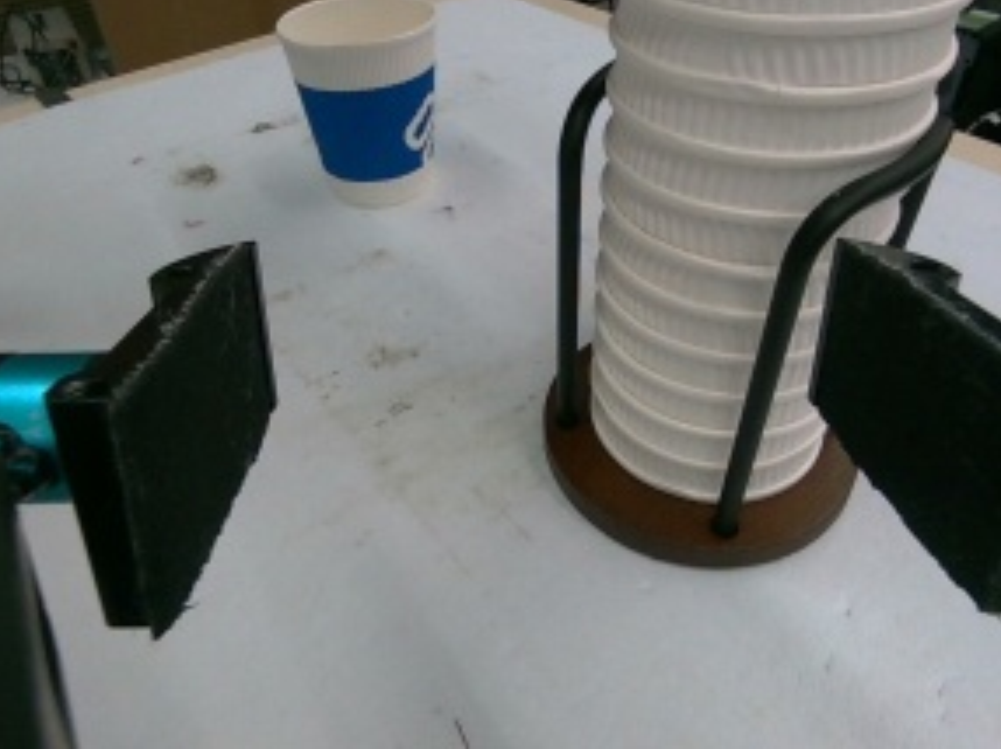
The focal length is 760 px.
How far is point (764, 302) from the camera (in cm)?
18.7
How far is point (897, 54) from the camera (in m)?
0.150
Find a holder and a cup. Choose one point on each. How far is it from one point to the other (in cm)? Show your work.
Holder: pixel (726, 533), depth ≈ 22.7 cm
Cup: pixel (337, 54), depth ≈ 34.6 cm
Gap in the image plane ≈ 23.2 cm
Depth gap = 34.6 - 22.7 = 11.9 cm
Total distance = sqrt(gap in the image plane^2 + depth gap^2) = sqrt(23.2^2 + 11.9^2) = 26.1 cm
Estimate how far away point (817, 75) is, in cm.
15.1
